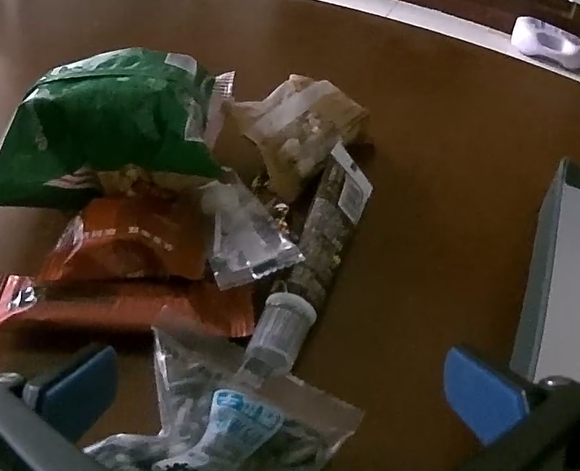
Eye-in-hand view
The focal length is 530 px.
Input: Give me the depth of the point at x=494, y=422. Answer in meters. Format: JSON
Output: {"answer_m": 0.104}
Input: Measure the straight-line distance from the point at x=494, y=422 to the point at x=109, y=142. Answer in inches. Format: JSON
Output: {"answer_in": 7.8}
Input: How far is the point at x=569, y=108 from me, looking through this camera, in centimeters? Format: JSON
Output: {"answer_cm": 38.6}
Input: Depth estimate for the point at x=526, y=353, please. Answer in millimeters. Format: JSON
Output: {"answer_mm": 192}
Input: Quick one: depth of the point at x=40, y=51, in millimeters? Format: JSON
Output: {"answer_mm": 390}
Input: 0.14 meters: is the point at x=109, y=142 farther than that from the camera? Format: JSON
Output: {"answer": true}
